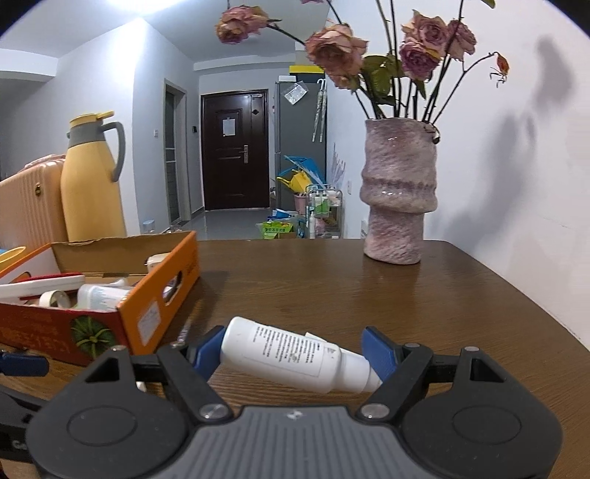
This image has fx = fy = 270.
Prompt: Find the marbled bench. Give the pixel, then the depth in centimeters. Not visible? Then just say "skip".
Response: skip

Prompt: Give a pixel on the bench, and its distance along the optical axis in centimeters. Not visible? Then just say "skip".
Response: (423, 316), 29.4 cm

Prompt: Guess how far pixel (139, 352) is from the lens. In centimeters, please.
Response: approx. 20.1 cm

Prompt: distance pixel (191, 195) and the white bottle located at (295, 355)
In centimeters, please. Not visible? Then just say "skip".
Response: approx. 429.0 cm

